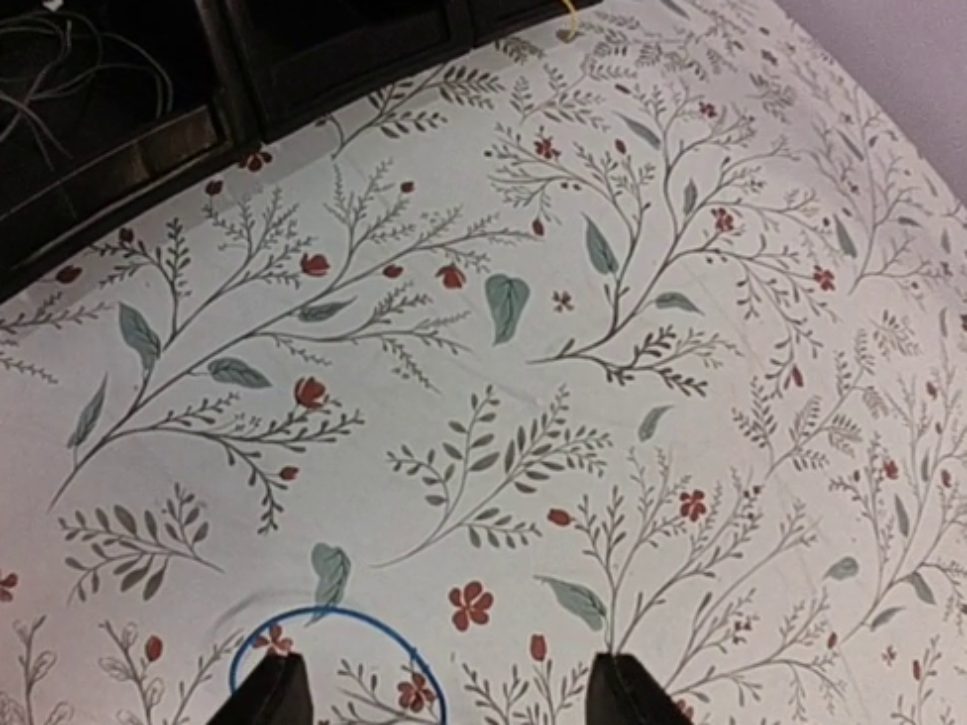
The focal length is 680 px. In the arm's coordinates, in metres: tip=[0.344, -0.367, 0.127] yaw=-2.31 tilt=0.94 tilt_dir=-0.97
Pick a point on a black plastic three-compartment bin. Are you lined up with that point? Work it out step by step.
Black plastic three-compartment bin: pixel (82, 44)
Spot straight below the gripper: (336, 668)
Offset right in the image: about -0.146 m
Offset up in the image: about 0.251 m
Image right, in the arm's axes = (cos(yaw), sin(yaw)) = (cos(-2.31), sin(-2.31)) = (-0.674, -0.739)
Image up, in the arm's axes = (-sin(yaw), cos(yaw)) = (0.739, -0.674)
Move = offset right * image right + offset up * image up = -0.146 * (-0.674, -0.739) + 0.251 * (0.739, -0.674) = (0.284, -0.061) m
New position = tip + move = (0.344, -0.367) + (0.284, -0.061) = (0.628, -0.428) m
Length of the move = sqrt(0.284^2 + (-0.061)^2) = 0.290 m
Lined up (within 0.02 m)? 0.290 >= 0.02, so no
